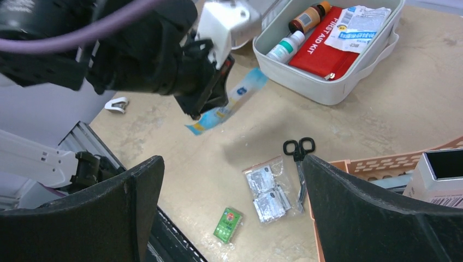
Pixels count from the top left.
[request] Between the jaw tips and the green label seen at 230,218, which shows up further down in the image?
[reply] the green label seen at 230,218
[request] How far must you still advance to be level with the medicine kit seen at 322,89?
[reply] 26.7 cm
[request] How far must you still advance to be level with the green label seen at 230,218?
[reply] 7.8 cm
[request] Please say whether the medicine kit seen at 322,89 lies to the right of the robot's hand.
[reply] yes
